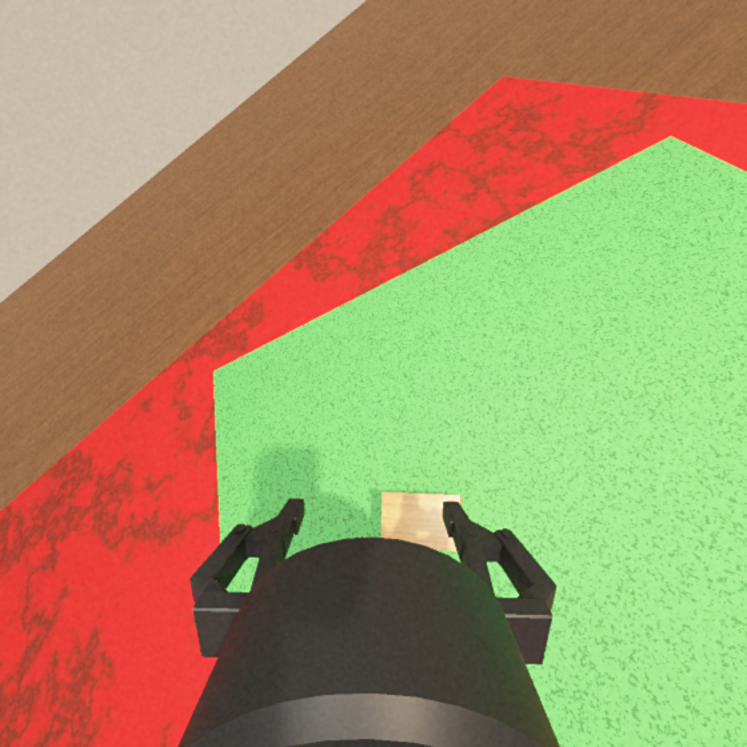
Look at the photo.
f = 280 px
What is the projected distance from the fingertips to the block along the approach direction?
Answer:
1.7 inches.
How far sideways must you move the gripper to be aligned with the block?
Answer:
Right 1.2 inches.
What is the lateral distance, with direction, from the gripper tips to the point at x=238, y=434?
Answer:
Left 6.3 inches.
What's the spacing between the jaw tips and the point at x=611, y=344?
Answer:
9.6 inches.
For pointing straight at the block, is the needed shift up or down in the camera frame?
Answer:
Down.
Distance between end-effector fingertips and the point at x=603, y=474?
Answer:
7.1 inches.
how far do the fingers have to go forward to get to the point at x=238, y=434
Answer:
6.8 inches.
